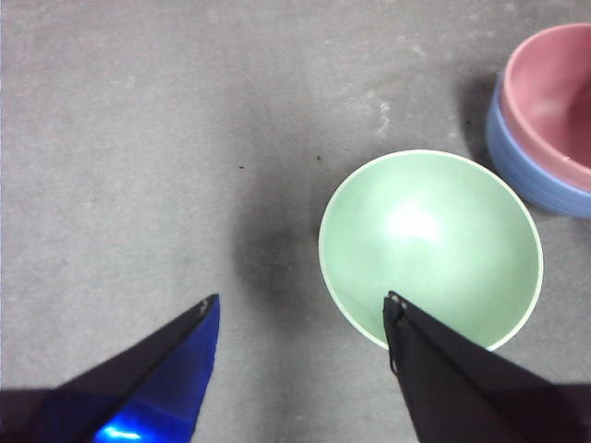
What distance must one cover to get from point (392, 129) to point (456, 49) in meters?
0.12

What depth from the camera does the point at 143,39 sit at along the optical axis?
0.46 metres

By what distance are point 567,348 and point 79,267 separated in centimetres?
41.3

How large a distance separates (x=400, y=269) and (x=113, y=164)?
287 millimetres

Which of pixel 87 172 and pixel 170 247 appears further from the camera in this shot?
pixel 87 172

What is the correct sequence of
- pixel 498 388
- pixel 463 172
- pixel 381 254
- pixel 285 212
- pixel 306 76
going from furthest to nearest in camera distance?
pixel 306 76, pixel 285 212, pixel 381 254, pixel 463 172, pixel 498 388

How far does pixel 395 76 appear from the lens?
427 mm

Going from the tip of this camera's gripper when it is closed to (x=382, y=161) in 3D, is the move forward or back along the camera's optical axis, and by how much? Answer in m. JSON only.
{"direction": "forward", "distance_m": 0.180}

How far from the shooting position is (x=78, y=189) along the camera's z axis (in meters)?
0.40

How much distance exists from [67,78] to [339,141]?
0.29 meters

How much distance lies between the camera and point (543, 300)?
1.135ft

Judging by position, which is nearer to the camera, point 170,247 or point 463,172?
point 463,172

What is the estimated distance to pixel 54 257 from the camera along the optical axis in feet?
1.24

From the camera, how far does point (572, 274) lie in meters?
0.35

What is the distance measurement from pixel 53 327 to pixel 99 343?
44 millimetres

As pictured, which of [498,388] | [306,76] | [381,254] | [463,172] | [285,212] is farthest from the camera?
[306,76]

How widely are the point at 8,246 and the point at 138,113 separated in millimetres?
172

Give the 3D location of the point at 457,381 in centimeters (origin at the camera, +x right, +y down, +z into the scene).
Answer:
(3.1, 3.2, 8.5)

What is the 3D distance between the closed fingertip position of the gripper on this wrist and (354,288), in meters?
0.20

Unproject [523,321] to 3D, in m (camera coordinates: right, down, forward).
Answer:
(0.140, 0.064, 0.268)

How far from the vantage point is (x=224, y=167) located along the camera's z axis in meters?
0.40

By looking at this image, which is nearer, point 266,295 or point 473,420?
point 473,420

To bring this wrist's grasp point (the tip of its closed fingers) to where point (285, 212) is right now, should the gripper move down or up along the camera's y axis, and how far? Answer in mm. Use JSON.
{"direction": "up", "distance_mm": 35}

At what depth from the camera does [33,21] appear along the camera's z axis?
0.47m

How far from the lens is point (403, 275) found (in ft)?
1.15

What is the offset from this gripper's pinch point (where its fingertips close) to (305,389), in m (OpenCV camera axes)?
(0.002, 0.105, 0.199)

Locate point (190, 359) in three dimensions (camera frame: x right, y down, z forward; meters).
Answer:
(-0.028, 0.034, 0.104)
